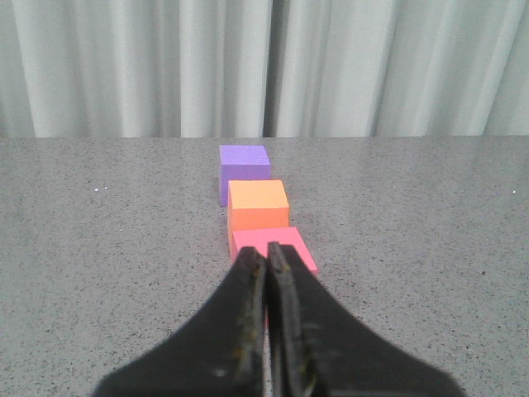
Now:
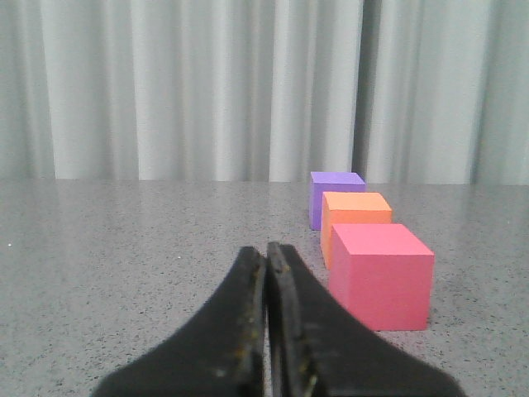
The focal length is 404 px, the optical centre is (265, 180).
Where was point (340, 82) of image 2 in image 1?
[252, 35]
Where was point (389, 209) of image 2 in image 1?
[287, 205]
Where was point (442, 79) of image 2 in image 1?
[351, 35]
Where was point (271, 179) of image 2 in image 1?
[183, 135]
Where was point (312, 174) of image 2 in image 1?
[221, 148]
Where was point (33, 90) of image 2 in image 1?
out of view
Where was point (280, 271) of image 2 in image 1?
on the gripper
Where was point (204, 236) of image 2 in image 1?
[111, 222]
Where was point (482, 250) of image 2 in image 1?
[367, 223]
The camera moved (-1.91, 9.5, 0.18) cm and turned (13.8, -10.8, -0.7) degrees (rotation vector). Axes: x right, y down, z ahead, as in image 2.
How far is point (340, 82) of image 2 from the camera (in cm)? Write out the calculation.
Same point in image 1: (252, 35)
Lens distortion: small
Without the rotation = (252, 35) rotated by (-13.8, 10.8, 0.7) degrees = (329, 137)
Parallax in y = 137 - 82 = 55 px
Pixels from centre = 137 - 180 = -43 px
Depth = (focal length × move down - pixels from centre × move ahead) / parallax = (404 × 9.5 - (-43) × 0.18) / 55 = (3838 - (-7.74)) / 55 = 3845.74 / 55 = 69.9 cm
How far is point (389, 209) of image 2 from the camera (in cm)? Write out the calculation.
Same point in image 1: (287, 205)
Lens distortion: small
Without the rotation = (287, 205) rotated by (-13.8, 10.8, 0.7) degrees = (367, 310)
Parallax in y = 310 - 209 = 101 px
Pixels from centre = 310 - 180 = 130 px
Depth = (focal length × move down - pixels from centre × move ahead) / parallax = (404 × 9.5 - 130 × 0.18) / 101 = (3838 - 23.4) / 101 = 3814.6 / 101 = 37.8 cm
